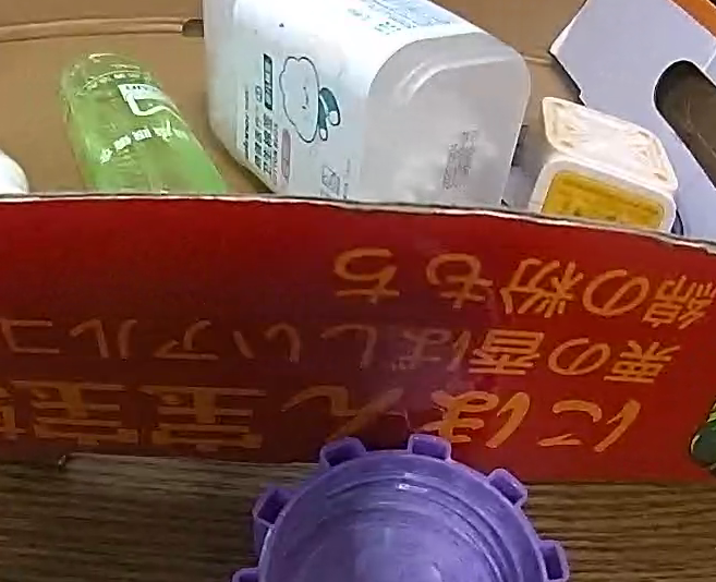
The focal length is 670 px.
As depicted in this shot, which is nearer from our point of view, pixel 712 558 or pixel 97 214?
pixel 97 214

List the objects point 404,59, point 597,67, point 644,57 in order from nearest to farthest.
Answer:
point 404,59 < point 644,57 < point 597,67

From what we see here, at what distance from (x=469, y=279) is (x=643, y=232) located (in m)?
0.03

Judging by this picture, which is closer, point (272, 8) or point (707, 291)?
point (707, 291)

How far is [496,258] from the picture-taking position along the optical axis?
0.278 feet

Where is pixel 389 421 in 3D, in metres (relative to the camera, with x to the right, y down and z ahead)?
(0.006, 0.022, 0.113)

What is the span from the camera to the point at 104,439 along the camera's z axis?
0.367 feet

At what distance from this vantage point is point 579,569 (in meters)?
0.12

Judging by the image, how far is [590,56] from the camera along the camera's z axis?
0.27 m

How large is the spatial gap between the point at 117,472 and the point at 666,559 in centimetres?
11.9

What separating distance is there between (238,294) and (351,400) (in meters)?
0.03

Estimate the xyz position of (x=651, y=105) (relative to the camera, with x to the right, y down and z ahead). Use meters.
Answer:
(0.111, -0.072, 0.230)

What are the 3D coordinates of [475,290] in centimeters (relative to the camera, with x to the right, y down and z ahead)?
(1.6, 0.0, 8.9)

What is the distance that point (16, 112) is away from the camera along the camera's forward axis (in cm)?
21.6

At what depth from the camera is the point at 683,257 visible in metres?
0.09

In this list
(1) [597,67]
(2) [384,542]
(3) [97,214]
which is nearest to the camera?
(3) [97,214]

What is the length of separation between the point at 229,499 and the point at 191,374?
0.121 feet

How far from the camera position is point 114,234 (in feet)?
0.25

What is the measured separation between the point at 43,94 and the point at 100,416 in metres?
0.17

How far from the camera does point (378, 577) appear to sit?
0.10 m

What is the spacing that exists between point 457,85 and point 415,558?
9.1 centimetres

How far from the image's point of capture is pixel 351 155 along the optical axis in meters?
0.14

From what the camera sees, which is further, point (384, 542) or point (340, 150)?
point (340, 150)
